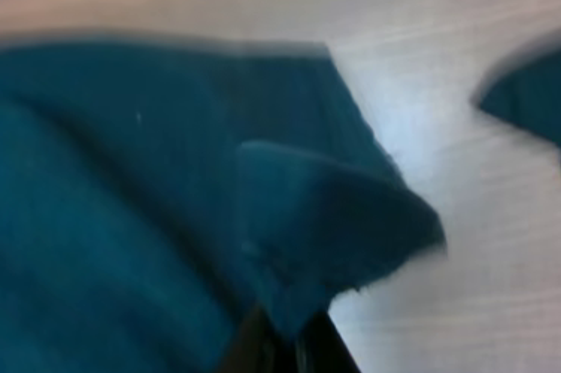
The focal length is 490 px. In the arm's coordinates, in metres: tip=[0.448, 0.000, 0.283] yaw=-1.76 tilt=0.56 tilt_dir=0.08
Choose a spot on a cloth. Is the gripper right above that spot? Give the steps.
Cloth: at (88, 190)
Where the gripper would land: (348, 231)
Offset right in the image ≈ -0.189 m
Offset up in the image ≈ 0.031 m
Image right, in the arm's axes = (cos(yaw), sin(yaw)) = (cos(-1.76), sin(-1.76)) = (-0.188, -0.982)
Image up, in the arm's axes = (-sin(yaw), cos(yaw)) = (0.982, -0.188)
Move = offset right × image right + offset up × image up = -0.189 × (-0.188, -0.982) + 0.031 × (0.982, -0.188) = (0.066, 0.180) m
Goal = tip + move = (0.448, 0.000) + (0.066, 0.180) = (0.514, 0.180) m
Length of the move = √(0.066² + 0.180²) = 0.192 m
Lined up (within 0.02 m)? 0.192 ≥ 0.02, so no
